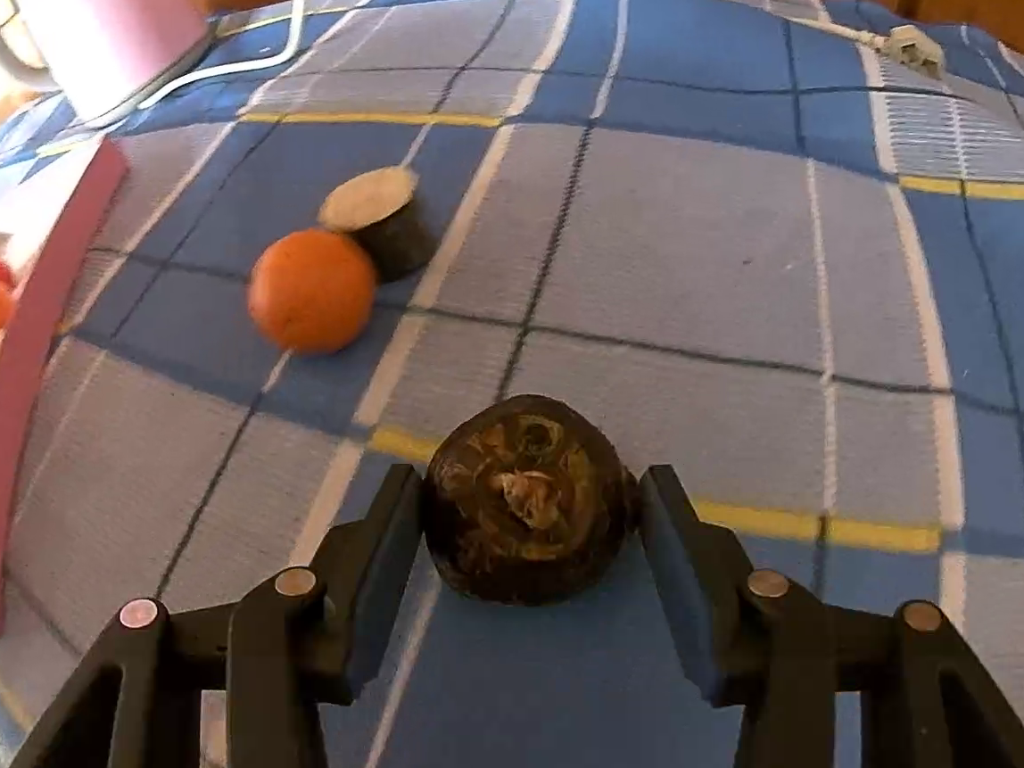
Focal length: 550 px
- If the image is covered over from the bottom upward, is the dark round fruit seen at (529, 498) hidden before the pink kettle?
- yes
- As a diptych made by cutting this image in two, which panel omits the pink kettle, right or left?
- right
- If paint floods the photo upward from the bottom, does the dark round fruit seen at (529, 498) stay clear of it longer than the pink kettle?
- no
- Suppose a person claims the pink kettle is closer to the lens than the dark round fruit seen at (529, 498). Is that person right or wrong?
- wrong
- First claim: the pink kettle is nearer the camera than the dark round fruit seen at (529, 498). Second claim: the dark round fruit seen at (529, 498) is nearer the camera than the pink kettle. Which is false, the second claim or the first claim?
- the first claim
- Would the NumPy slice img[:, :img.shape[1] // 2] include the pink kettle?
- yes
